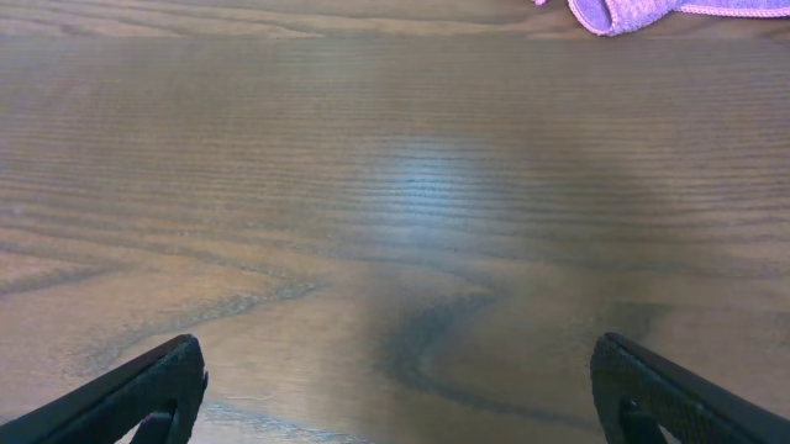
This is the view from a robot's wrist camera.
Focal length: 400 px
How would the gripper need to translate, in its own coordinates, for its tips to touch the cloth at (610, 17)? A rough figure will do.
14 cm to the right, then 8 cm up, then 21 cm forward
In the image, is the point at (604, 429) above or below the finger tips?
below
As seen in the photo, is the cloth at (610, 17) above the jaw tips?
yes
